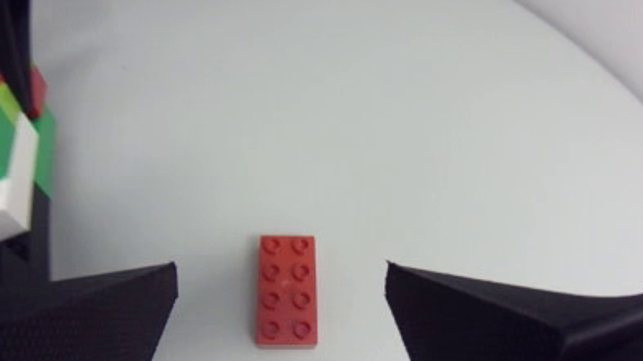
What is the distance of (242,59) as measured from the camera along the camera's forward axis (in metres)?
0.329

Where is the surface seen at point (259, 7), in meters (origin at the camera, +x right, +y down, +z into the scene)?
(-0.068, -0.198, 0.388)

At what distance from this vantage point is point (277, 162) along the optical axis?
26.4 centimetres

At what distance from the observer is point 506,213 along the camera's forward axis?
257 mm

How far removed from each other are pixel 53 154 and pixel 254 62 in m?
0.197

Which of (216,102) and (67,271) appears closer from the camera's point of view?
(67,271)

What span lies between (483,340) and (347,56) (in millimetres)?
317

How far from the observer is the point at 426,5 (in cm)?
43.1

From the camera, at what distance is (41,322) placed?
1.74 inches

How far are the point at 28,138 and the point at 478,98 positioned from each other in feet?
1.165

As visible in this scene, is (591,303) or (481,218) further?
(481,218)

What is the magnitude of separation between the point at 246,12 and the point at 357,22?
4.90 inches

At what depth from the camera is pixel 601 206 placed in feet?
0.892

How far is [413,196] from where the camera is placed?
258 millimetres

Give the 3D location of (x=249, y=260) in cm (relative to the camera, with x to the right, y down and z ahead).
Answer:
(-4.3, 4.9, 21.9)

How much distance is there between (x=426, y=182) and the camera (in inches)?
10.48

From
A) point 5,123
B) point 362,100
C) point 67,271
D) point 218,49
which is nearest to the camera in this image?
point 5,123

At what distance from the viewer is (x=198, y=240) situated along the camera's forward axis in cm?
22.2

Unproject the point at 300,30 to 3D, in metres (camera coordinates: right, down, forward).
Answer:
(-0.020, -0.156, 0.364)

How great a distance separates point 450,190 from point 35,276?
0.261 meters

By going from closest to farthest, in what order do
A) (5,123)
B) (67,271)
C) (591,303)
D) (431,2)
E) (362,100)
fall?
1. (591,303)
2. (5,123)
3. (67,271)
4. (362,100)
5. (431,2)

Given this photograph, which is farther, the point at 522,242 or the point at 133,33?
the point at 133,33

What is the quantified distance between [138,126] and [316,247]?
0.172m
